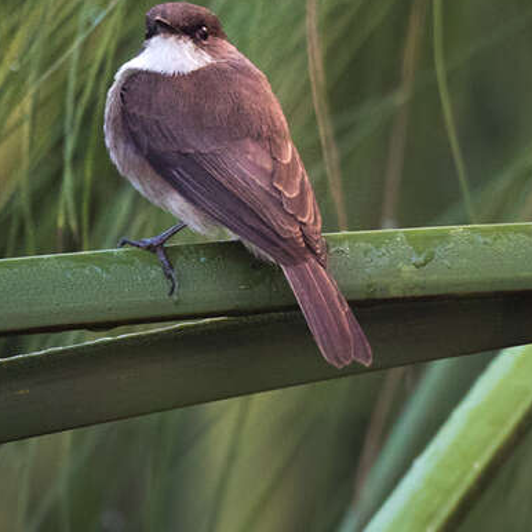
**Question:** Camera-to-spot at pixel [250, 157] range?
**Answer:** roughly 580 millimetres

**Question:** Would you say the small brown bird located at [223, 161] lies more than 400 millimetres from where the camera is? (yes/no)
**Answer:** yes

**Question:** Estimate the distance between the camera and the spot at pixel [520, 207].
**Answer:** roughly 516 millimetres

